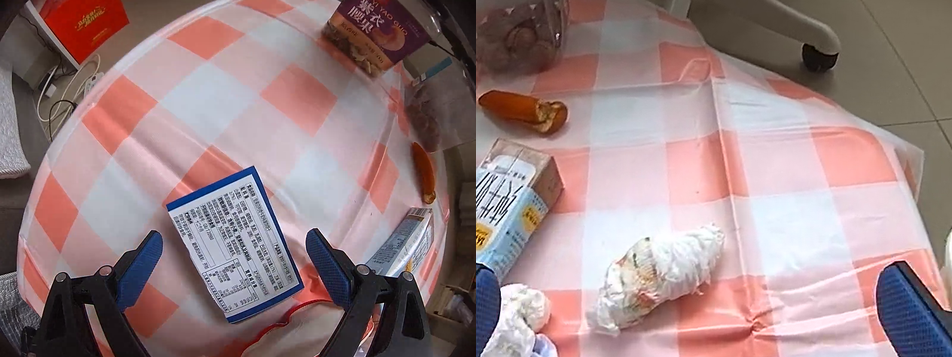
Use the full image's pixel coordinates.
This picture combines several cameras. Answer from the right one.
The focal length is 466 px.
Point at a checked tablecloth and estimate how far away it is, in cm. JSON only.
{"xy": [766, 175], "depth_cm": 31.8}
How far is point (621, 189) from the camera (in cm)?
31.6
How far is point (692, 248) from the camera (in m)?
0.256
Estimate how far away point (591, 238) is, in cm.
29.1
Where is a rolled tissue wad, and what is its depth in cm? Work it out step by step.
Location: (663, 276)
Edge pixels: (637, 241), (668, 301)
Size in pixels = sqrt((668 - 637)**2 + (301 - 241)**2) = 68 px
Physical size ~ 3.8 cm
Distance = focal length * physical size / size in pixels = 466 * 3.8 / 68 = 26.0 cm
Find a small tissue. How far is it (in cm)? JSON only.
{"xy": [516, 325], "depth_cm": 20.5}
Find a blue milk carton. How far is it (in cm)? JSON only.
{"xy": [487, 227], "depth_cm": 26.0}
